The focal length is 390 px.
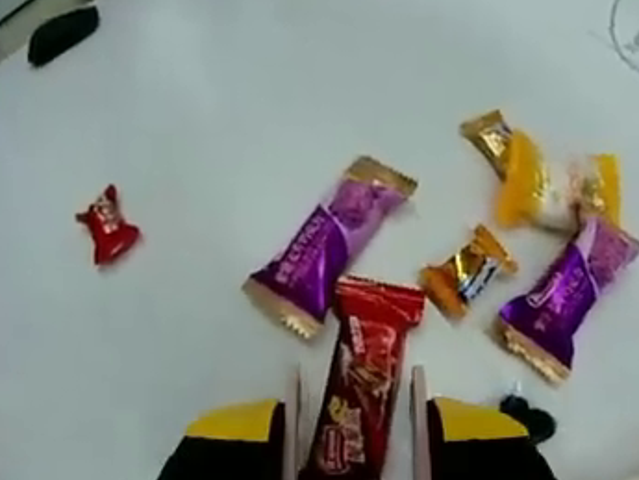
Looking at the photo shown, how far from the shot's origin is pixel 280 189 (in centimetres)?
20.2

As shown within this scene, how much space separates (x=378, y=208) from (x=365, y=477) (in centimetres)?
11.5

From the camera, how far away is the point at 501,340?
15.1cm

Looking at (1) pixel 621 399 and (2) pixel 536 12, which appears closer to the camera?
(1) pixel 621 399

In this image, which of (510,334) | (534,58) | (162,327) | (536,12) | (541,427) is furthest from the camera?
(536,12)

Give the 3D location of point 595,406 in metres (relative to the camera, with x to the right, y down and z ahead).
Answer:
(0.119, 0.076, 0.129)

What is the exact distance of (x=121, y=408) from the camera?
6.11 inches

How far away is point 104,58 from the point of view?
11.92 inches

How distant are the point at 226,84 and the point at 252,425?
0.23 m

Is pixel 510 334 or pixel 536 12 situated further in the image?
pixel 536 12

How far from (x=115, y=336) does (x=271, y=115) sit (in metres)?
0.15

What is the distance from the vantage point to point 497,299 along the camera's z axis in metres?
0.16

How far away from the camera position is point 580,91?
0.712ft

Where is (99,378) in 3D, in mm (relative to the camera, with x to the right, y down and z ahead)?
(-109, 69, 163)

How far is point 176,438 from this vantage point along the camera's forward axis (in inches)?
5.80

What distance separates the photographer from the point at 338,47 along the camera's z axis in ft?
0.85

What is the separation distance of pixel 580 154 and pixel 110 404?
0.29 metres

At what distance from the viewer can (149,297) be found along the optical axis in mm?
181

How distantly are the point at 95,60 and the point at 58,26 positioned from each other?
10.6cm

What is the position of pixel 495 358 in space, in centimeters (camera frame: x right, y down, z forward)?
(7.3, 5.1, 14.8)

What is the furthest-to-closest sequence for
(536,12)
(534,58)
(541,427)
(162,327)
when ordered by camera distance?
(536,12), (534,58), (162,327), (541,427)

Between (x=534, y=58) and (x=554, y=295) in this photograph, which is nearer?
(x=554, y=295)

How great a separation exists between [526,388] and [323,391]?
0.281ft
